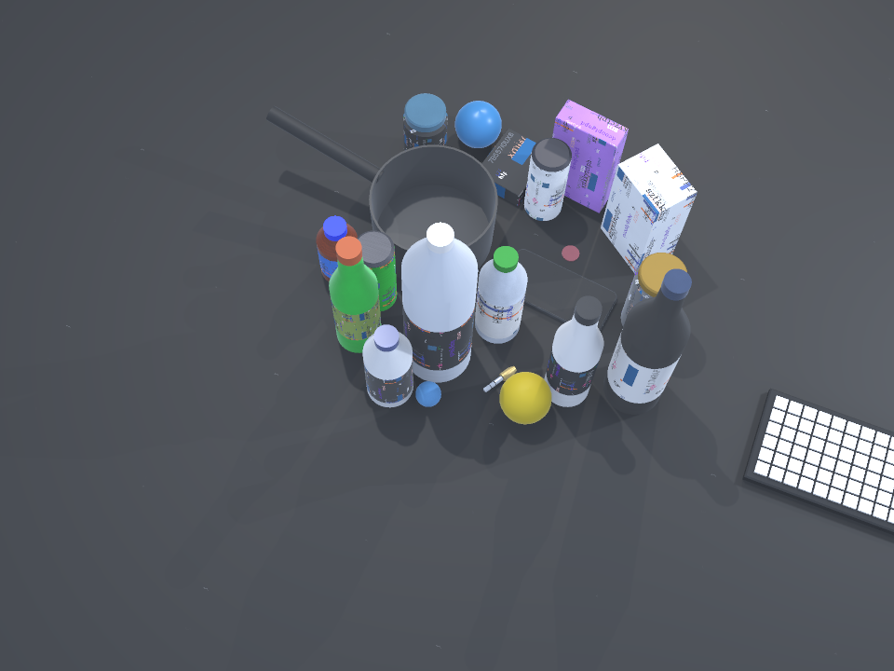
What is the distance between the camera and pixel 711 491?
144.4 centimetres

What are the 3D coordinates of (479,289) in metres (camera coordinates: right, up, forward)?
(0.040, 0.058, 1.432)

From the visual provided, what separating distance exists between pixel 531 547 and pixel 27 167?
889mm

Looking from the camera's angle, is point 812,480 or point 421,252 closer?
point 421,252

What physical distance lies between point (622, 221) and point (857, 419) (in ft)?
1.301

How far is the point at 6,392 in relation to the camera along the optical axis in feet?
4.869

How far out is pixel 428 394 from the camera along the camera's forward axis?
1.459 m

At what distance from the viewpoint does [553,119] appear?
1679 mm

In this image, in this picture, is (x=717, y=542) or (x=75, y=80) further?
(x=75, y=80)

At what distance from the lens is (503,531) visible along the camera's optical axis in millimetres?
1417

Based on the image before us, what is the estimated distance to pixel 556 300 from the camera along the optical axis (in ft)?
5.067

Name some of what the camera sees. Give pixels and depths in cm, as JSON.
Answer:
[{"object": "ball", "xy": [525, 398], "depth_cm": 142.4}, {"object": "box", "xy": [647, 206], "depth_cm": 143.9}]

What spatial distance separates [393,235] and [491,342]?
0.686 feet

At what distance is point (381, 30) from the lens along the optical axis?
1.743 meters

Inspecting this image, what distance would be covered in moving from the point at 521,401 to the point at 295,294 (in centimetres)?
35.1

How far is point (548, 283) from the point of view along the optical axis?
155.5cm

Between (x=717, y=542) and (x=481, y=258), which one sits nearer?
(x=717, y=542)

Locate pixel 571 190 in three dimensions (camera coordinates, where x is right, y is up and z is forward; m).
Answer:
(0.174, 0.203, 1.603)
